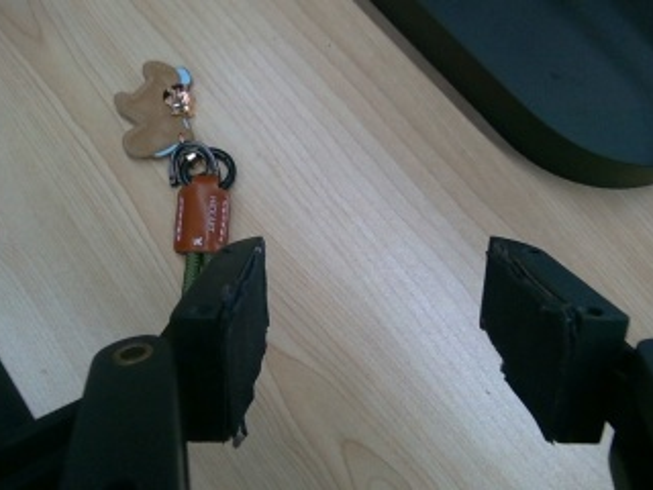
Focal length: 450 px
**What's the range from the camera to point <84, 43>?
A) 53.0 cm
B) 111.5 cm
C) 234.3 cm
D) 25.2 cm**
D

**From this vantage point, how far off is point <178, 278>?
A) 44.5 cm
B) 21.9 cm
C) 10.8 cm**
B

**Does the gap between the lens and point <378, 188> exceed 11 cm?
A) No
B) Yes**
B

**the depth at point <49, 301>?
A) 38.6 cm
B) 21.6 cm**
B

